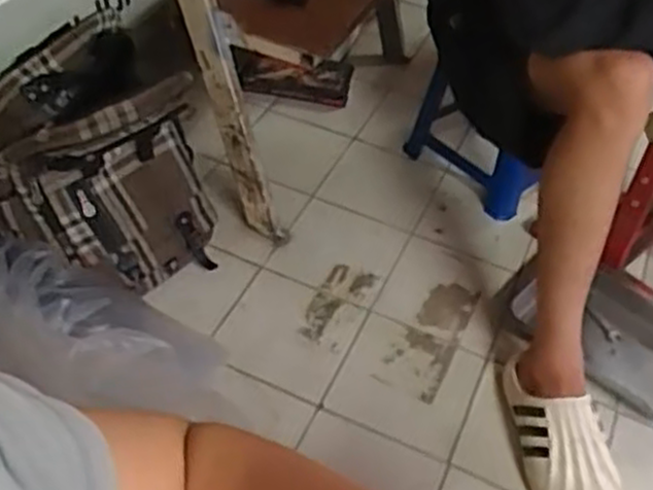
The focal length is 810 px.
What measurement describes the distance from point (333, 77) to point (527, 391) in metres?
0.758

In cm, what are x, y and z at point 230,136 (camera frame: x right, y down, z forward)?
(-14.7, -16.6, 122.2)

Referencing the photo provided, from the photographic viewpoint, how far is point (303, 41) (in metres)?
1.104

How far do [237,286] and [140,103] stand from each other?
0.373 meters

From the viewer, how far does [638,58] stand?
3.025ft

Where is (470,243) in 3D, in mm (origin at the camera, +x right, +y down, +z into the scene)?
(248, -4, 1395)

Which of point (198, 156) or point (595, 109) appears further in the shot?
point (198, 156)

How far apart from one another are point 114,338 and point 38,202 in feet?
0.909

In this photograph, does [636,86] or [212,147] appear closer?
[636,86]

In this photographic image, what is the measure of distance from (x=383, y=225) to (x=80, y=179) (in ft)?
1.730

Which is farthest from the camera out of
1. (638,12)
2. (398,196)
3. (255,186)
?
(398,196)

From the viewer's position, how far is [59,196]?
43.29 inches

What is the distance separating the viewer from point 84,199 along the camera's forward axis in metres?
1.126

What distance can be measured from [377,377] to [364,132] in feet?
1.805

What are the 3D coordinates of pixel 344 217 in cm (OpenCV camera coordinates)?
(3.1, -4.9, 141.3)

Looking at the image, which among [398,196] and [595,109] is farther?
[398,196]

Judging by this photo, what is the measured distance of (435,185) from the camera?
1473 millimetres

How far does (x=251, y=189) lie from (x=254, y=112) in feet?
0.995

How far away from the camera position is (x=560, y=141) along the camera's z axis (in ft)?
3.353

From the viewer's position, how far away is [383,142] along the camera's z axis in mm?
1588

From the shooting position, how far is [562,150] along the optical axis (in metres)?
1.012

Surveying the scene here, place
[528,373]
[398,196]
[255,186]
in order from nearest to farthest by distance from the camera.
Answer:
[528,373] < [255,186] < [398,196]

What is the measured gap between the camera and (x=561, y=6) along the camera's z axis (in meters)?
0.916
